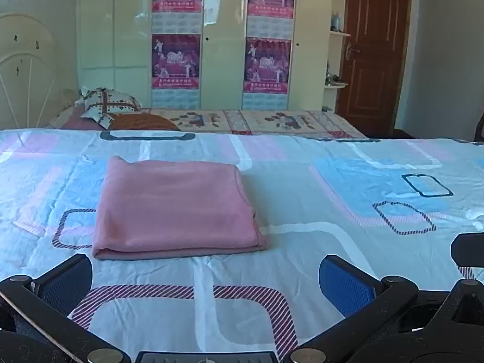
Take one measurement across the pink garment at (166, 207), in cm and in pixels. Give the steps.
Actual size: about 24.7 cm
Opposite edges: (96, 207), (254, 207)
Size in the image = 254 - 96 = 158 px
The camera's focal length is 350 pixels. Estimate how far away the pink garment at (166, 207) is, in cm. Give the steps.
Depth = focal length * actual size / size in the image = 350 * 24.7 / 158 = 54.7 cm
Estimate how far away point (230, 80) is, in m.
2.797
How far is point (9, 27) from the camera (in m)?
1.293
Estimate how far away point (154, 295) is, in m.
0.397
